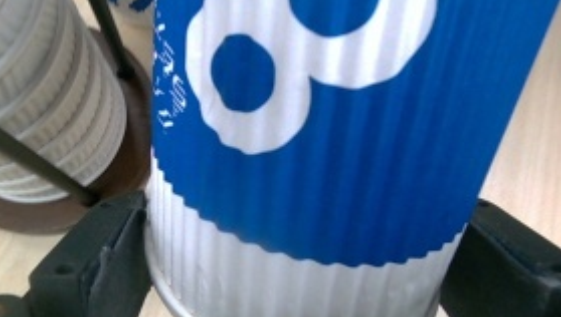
Find the real distance, not the image one, between the blue cup at (x=324, y=151) and the spot at pixel (x=15, y=245).
[A] 0.09m [B] 0.19m
B

Is the blue cup at (x=324, y=151) in front of the spot at pixel (x=19, y=11), as seen from the camera?
[A] No [B] Yes
B

The spot at pixel (x=248, y=95) — depth?
[A] 0.10m [B] 0.05m
B

How far away from the viewer does the spot at pixel (x=119, y=25) sit?
[A] 0.85m [B] 0.45m [C] 0.12m [D] 0.24m
D

Tell me the distance from the viewpoint to the spot at pixel (x=212, y=231).
[A] 0.06m [B] 0.03m
A

What's the distance from my viewpoint to the spot at pixel (x=222, y=259)?
[A] 0.06m [B] 0.13m
A

